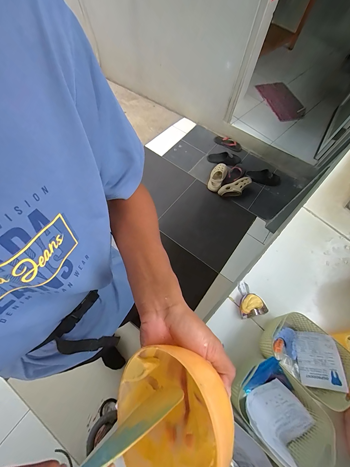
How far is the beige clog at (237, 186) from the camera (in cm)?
165.6
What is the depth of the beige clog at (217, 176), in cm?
172.4
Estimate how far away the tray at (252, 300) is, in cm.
51.5
